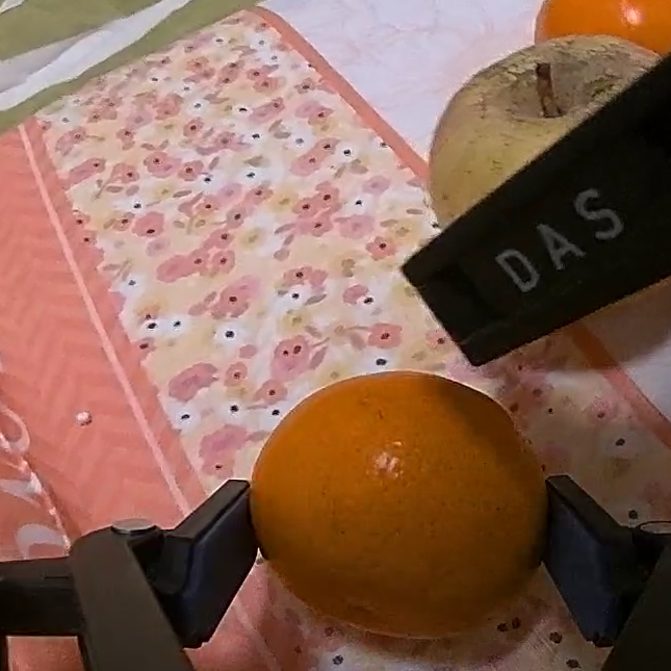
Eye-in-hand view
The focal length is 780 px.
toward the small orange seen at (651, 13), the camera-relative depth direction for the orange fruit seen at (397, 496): farther
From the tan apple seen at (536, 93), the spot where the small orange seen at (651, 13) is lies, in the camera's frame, 42 millimetres to the right, 37 millimetres up and 31 millimetres forward.
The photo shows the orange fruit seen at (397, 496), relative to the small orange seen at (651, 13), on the left.
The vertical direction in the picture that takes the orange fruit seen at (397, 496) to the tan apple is up.
